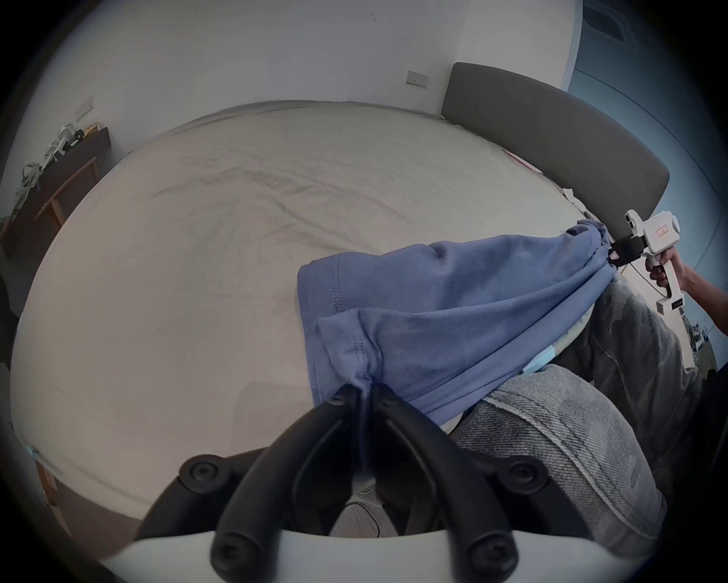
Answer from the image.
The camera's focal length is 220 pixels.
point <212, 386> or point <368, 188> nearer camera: point <212, 386>
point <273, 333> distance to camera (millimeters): 123
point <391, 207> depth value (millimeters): 224
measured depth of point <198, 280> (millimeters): 135
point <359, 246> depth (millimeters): 177
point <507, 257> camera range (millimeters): 176
